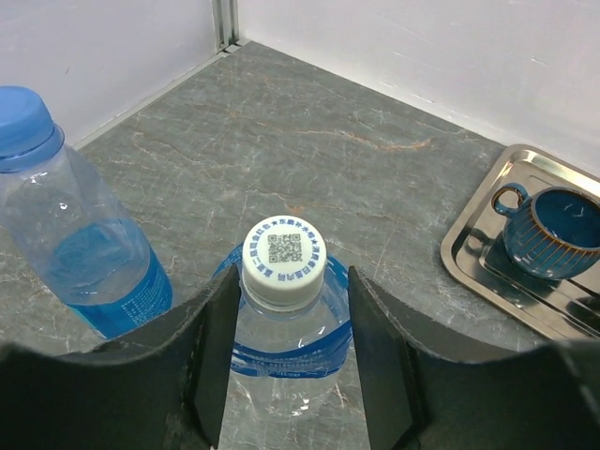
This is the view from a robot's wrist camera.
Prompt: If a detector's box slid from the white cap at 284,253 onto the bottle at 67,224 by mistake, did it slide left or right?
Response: left

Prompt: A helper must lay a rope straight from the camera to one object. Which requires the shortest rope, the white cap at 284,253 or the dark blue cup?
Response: the white cap

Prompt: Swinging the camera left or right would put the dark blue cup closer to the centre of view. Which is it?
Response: right

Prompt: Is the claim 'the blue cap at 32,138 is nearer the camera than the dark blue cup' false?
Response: no

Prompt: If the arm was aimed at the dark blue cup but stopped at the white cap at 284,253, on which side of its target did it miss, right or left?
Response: left

